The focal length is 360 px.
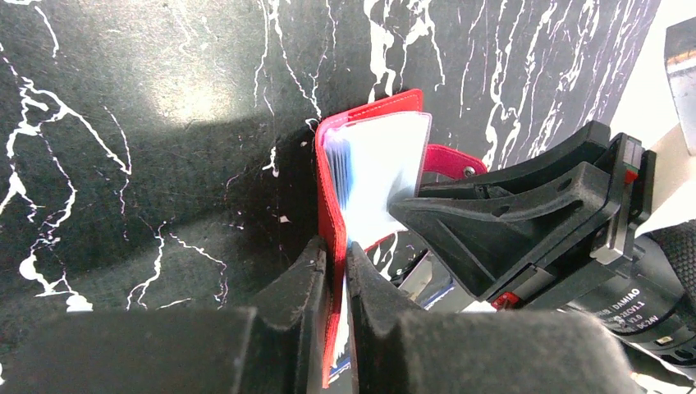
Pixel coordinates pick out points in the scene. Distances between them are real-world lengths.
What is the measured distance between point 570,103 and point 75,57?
18.12 inches

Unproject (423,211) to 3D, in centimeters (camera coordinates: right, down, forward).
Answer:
(4.9, 0.6, 21.3)

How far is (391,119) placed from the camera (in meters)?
0.21

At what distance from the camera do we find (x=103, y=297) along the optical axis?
0.482ft

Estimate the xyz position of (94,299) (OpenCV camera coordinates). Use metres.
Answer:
(-0.102, 0.041, 0.145)

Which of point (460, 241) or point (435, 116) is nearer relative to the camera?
point (460, 241)

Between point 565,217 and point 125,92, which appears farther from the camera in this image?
point 565,217

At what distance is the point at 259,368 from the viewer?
41mm

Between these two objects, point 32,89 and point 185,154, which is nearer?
point 32,89

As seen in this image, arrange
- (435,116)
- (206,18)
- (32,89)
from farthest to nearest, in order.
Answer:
(435,116) → (206,18) → (32,89)

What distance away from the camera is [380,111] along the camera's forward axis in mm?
205

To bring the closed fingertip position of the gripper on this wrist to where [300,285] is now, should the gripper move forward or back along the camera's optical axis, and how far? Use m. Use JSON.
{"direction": "back", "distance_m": 0.059}

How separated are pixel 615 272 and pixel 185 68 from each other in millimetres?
182

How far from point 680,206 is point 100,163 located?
0.709 feet

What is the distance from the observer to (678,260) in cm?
15.3

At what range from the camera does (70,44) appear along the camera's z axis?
0.11 meters

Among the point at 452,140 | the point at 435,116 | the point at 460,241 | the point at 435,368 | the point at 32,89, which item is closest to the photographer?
the point at 435,368

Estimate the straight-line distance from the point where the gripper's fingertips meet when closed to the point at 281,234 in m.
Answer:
0.06

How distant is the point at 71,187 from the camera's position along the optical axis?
124 mm

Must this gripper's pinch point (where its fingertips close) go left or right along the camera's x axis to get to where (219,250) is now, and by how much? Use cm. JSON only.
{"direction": "left", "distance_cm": 5.8}

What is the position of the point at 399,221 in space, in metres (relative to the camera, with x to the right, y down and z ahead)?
(0.038, 0.014, 0.235)

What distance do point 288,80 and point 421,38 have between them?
3.66 inches

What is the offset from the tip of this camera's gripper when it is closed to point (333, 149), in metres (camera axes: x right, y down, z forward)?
(-0.002, -0.043, 0.027)

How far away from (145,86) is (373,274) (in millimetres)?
104

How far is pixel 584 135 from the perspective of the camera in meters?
0.17

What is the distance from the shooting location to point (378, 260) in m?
0.27

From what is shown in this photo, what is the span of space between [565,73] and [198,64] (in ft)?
1.22
